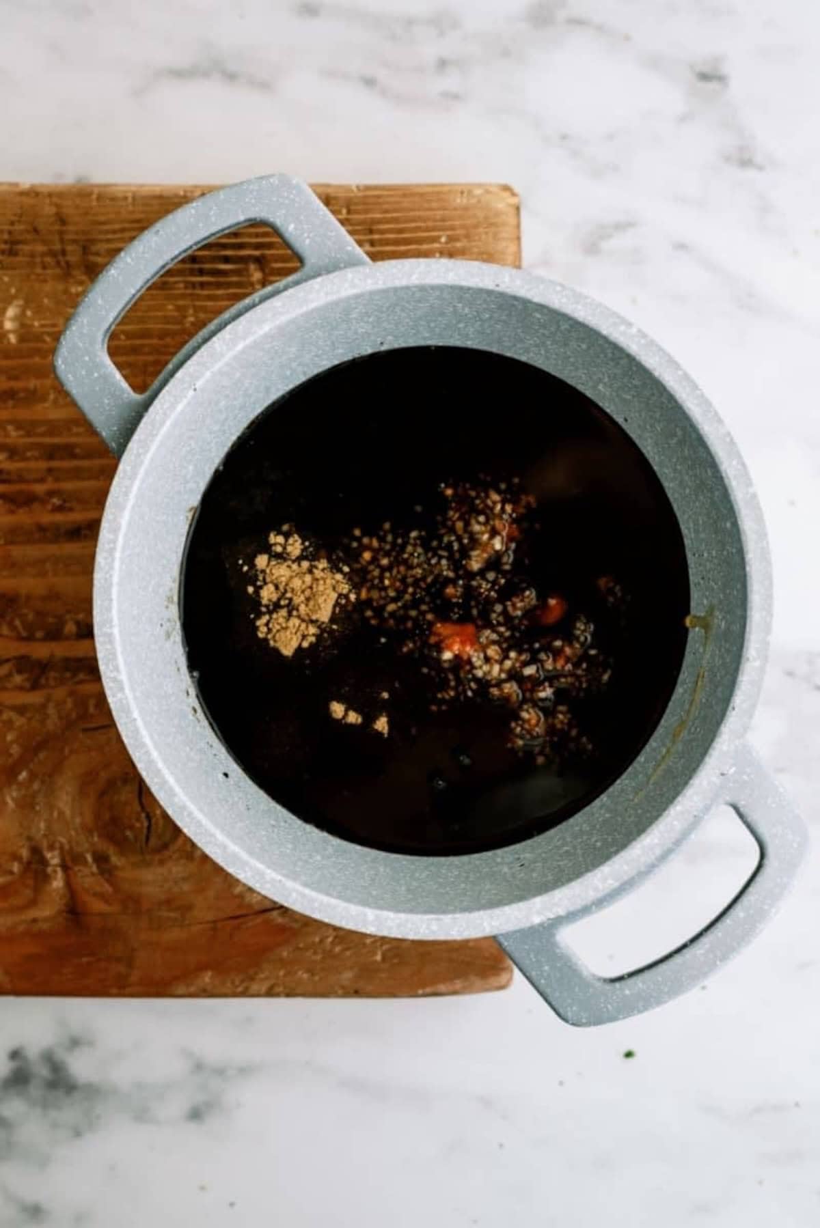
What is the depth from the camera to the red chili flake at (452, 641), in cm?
66.3
